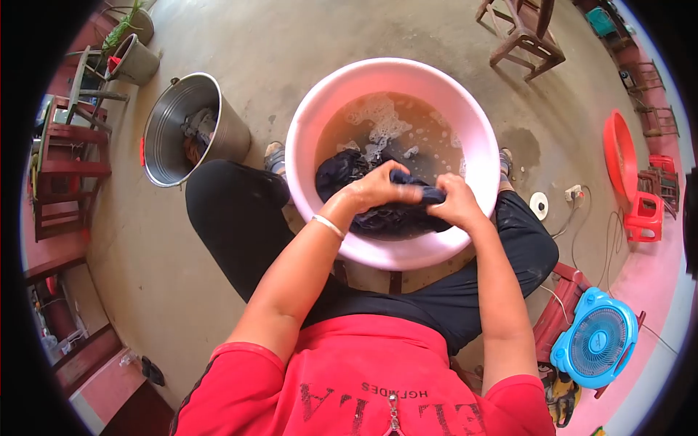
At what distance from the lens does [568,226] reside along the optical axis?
0.799 m

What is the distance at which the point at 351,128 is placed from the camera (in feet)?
2.083

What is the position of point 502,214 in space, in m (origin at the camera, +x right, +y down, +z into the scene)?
(0.398, -0.026, 0.542)

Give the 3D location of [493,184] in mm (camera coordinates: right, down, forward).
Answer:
(376, -111, 552)

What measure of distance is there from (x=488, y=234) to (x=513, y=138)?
702 millimetres

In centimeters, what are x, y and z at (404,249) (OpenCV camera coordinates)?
(11.7, 7.1, 60.0)

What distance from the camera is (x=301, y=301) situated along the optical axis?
298 mm

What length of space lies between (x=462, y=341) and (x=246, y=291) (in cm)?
44.8

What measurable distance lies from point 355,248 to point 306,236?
262 mm

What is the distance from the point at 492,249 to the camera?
12.92 inches

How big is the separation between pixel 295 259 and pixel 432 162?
533 millimetres

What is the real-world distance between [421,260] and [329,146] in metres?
0.419

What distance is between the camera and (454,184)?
380 mm

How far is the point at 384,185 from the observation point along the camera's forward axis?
36.2 cm

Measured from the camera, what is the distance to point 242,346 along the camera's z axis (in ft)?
0.606

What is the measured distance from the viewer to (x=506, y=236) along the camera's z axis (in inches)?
17.26

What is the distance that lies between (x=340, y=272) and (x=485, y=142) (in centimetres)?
59.6

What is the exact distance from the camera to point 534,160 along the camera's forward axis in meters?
0.756
